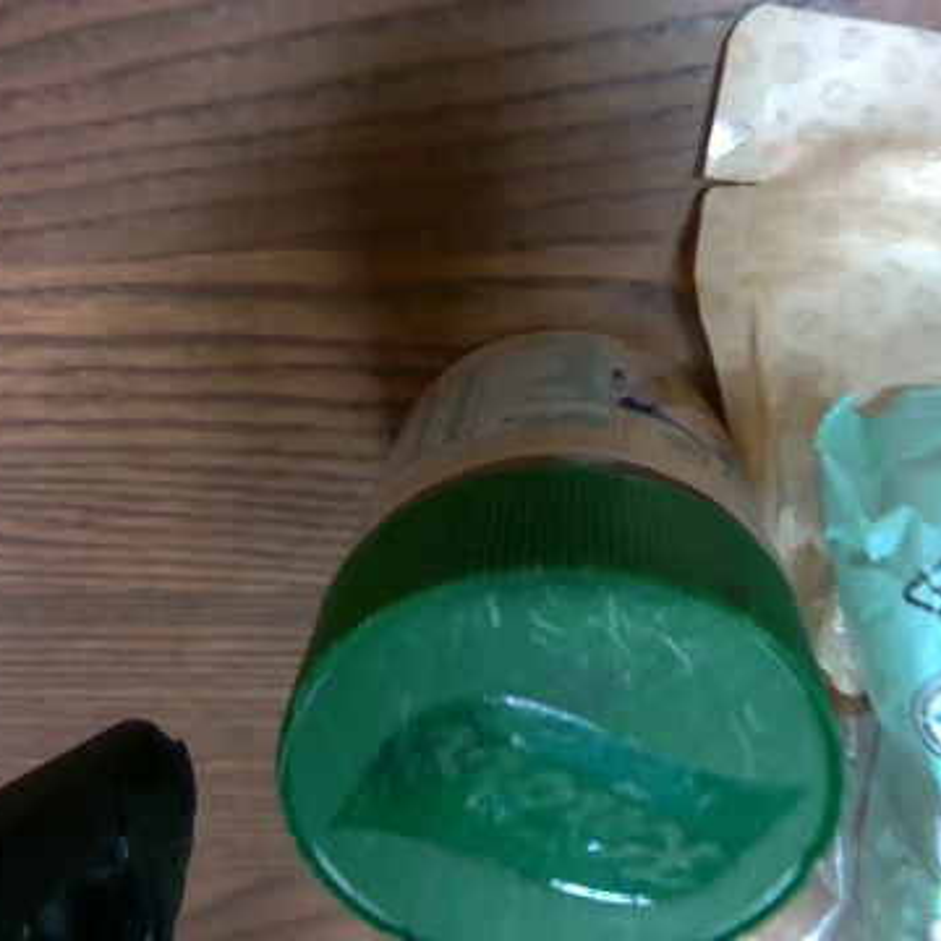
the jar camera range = 4 in
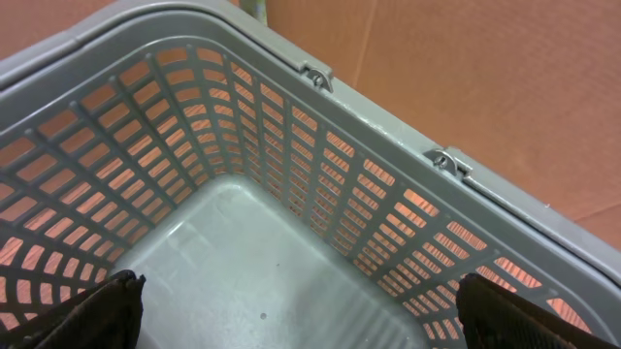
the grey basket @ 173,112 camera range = 12 in
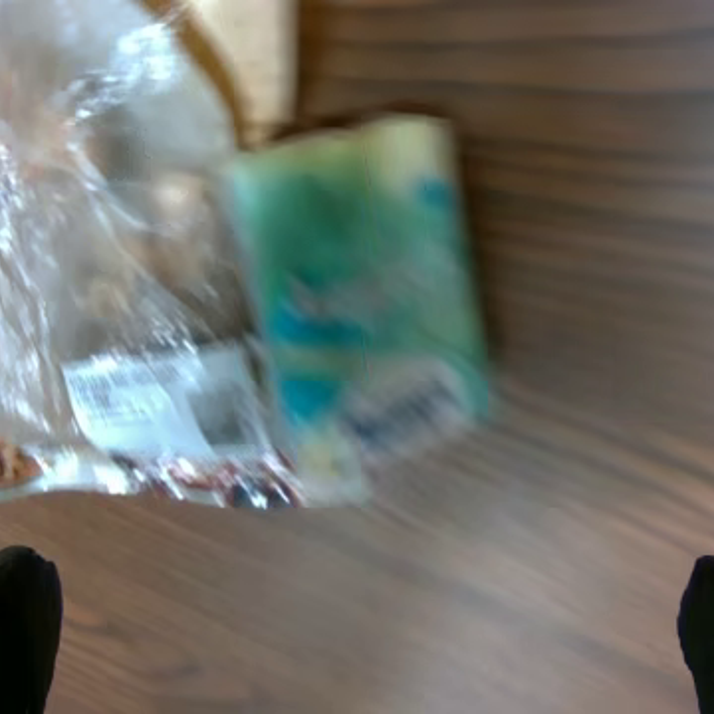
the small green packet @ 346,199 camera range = 5 in
